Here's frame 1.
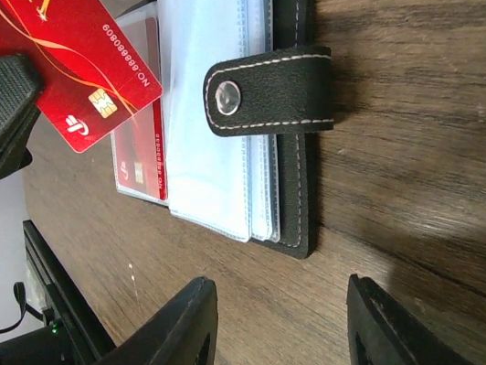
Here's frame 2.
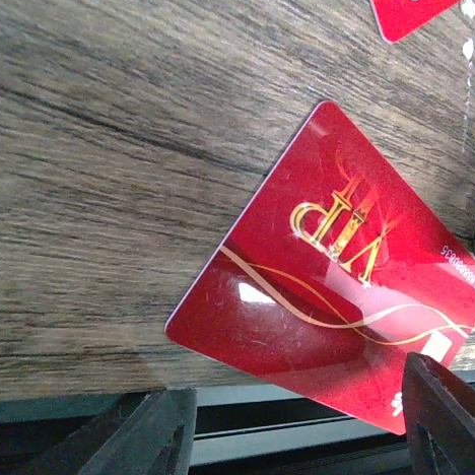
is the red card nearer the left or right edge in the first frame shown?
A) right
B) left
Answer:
B
